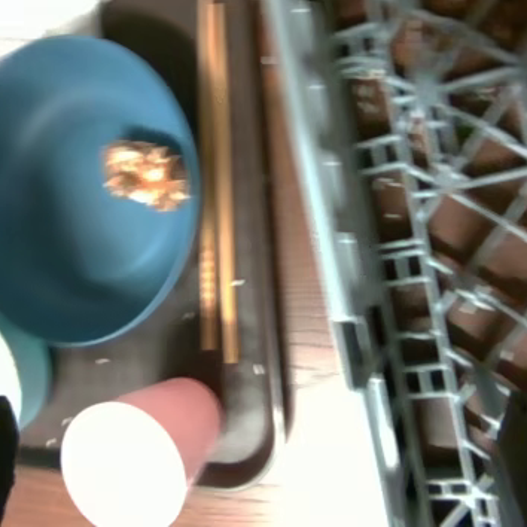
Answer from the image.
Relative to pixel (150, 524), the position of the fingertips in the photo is higher.
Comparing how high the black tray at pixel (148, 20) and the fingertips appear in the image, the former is higher.
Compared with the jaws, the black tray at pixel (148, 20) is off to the left.
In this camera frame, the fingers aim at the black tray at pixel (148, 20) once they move up.
